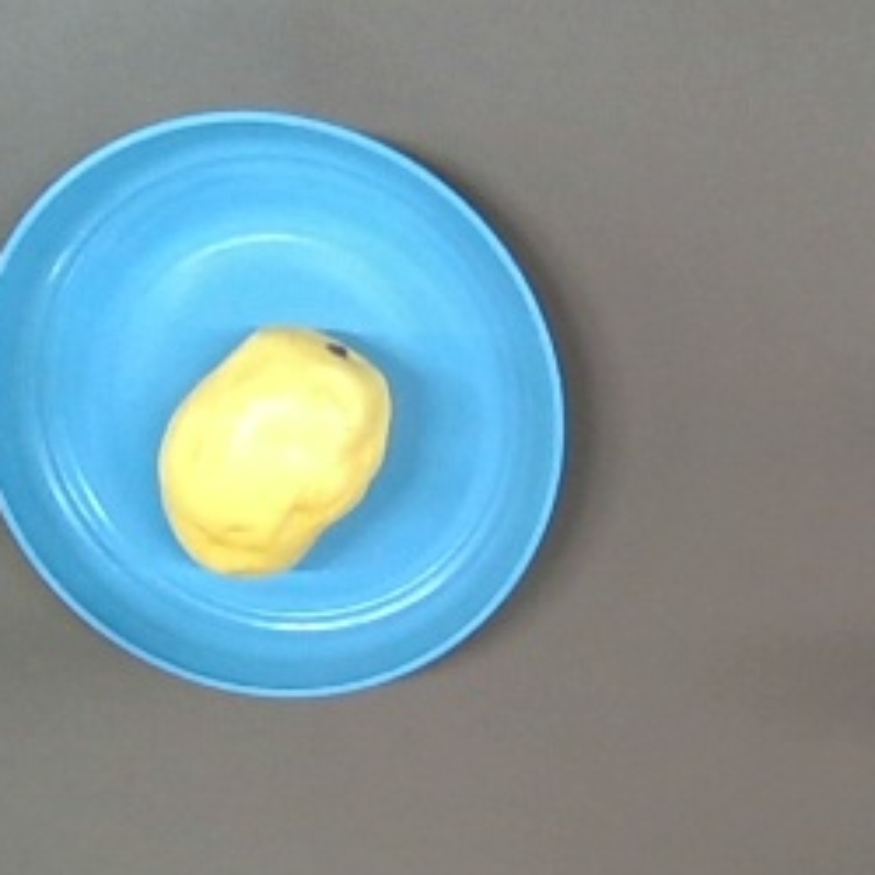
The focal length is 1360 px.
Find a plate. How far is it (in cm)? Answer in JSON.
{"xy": [211, 229], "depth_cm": 45.2}
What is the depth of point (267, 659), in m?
0.490
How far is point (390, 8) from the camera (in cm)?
43.7
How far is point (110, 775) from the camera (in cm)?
52.6
